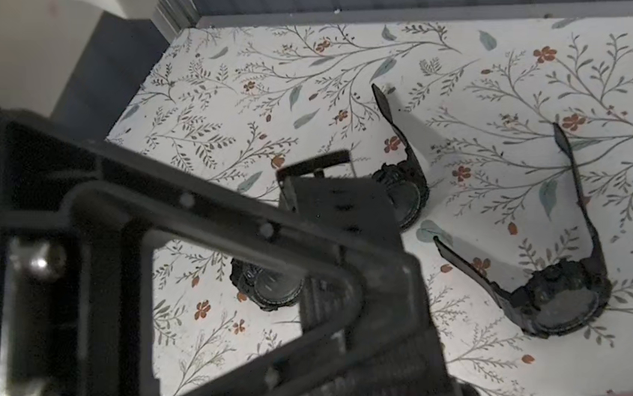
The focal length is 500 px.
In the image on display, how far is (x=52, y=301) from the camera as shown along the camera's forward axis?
9.0cm

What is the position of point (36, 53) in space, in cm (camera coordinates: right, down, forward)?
(-6.6, -3.1, 13.1)

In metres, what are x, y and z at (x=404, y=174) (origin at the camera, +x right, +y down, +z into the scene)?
(0.066, -0.015, 0.368)

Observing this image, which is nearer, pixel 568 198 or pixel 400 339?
pixel 400 339

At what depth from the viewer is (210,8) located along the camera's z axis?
0.768 meters

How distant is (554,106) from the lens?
395mm

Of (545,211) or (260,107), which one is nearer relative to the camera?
(545,211)

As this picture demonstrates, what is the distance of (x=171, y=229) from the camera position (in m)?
0.106

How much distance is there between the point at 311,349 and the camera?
0.320ft

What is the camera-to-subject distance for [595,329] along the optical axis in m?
0.291

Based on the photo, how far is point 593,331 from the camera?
0.954ft

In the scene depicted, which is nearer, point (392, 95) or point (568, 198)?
point (568, 198)

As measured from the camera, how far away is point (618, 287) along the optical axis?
11.77 inches

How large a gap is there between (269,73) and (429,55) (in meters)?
0.192

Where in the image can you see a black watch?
[268,286]

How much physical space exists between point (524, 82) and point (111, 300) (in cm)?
40.6

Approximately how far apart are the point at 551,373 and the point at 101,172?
0.934 feet

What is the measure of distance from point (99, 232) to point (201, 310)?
357 mm
